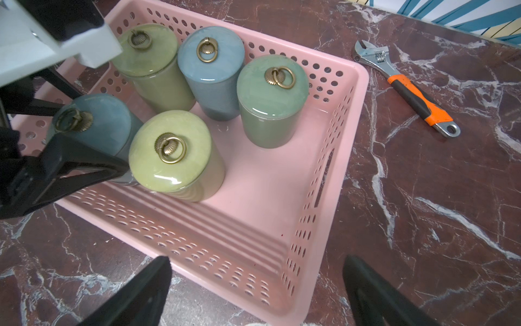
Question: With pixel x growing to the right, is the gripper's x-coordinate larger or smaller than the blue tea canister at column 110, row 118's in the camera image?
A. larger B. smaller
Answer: A. larger

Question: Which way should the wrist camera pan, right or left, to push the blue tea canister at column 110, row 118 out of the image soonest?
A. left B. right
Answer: B. right

